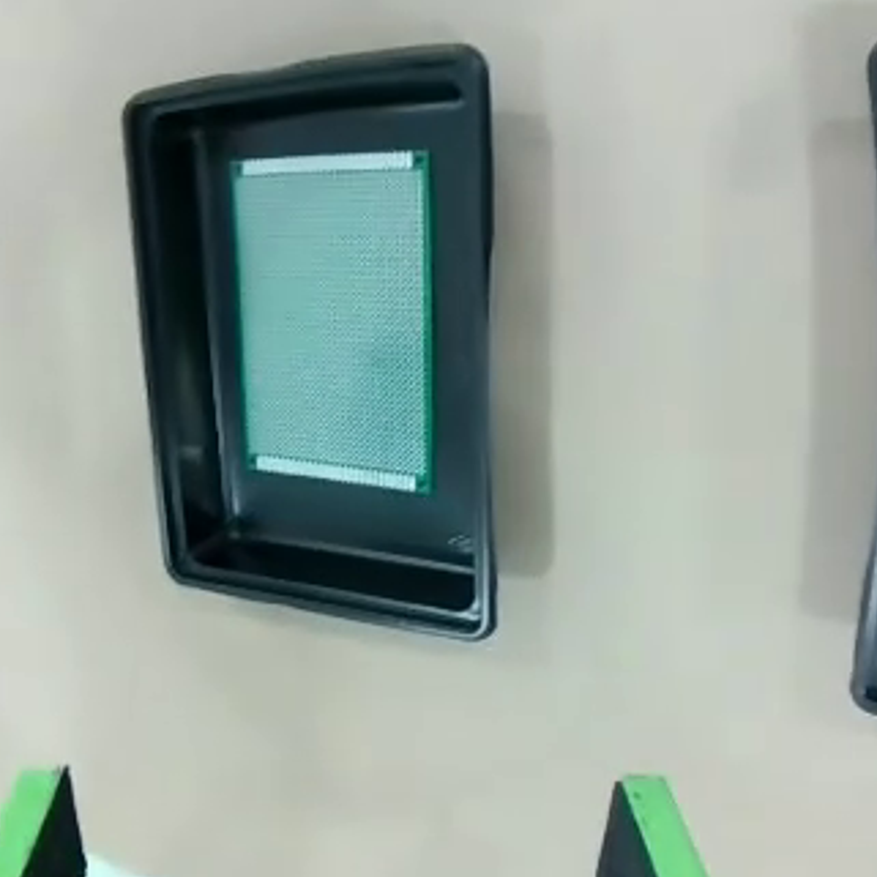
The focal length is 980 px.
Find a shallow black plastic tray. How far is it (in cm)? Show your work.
Pixel: (348, 550)
Edge pixels: (306, 64), (310, 608)
Span in the image = sqrt((310 - 306)^2 + (608 - 64)^2) = 544 px
Physical span: about 19.0 cm
Depth = focal length * physical span / span in the image = 980 * 19.0 / 544 = 34.2 cm
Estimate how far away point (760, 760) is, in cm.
31.1
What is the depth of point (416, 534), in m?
0.36
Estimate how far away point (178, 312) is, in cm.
35.8
